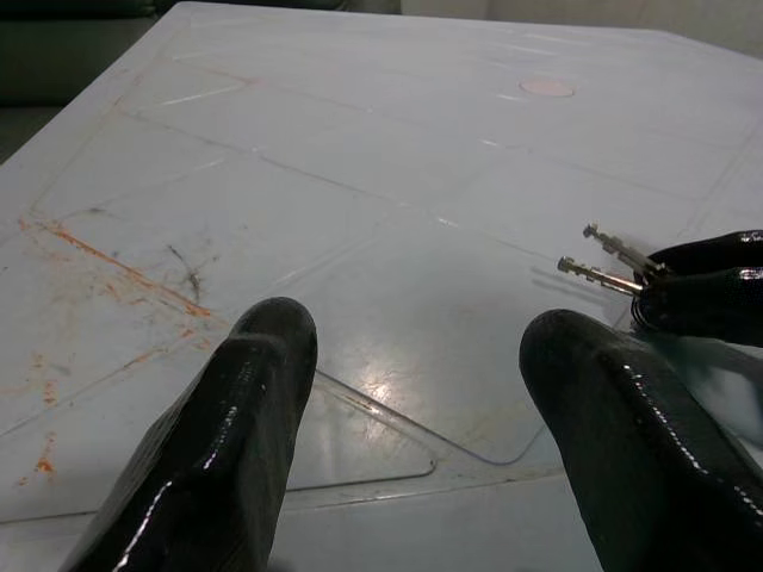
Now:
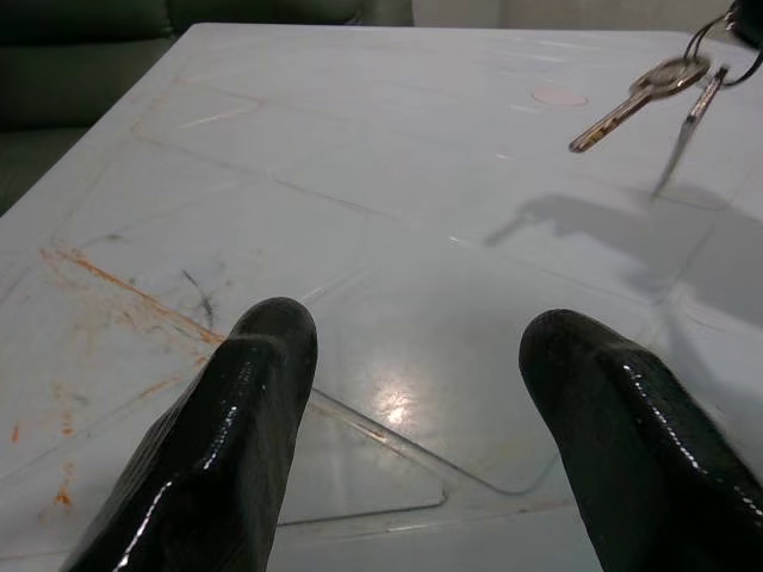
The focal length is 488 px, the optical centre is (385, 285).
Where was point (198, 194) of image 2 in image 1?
[183, 171]
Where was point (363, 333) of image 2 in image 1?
[351, 309]
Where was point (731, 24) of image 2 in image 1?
moved
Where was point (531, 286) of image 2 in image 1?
[518, 267]
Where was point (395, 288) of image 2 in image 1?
[383, 267]
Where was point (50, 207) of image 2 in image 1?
[28, 179]
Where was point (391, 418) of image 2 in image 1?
[380, 391]
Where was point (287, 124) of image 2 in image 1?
[275, 105]
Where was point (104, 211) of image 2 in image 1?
[85, 184]
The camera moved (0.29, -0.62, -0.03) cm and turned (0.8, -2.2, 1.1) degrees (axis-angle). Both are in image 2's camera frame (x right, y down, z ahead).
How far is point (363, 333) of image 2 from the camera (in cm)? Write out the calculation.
Same point in image 1: (351, 309)
Lens distortion: small
Corrected for the turn = (351, 309) rotated by (-0.8, 2.2, -1.1) degrees = (370, 316)
Shift in y = 316 − 333 = -17 px
Pixels from centre = 316 − 285 = 31 px
Depth = (focal length × move down − pixels from centre × move ahead) ÷ shift = (488 × (-0.62) − 31 × (-0.03)) ÷ (-17) = (-302.56 − (-0.93)) ÷ (-17) = -301.63 ÷ (-17) = 17.7 cm
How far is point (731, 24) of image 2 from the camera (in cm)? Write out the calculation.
Same point in image 1: it moved, so can't triangulate
Depth ≈ 16.3 cm
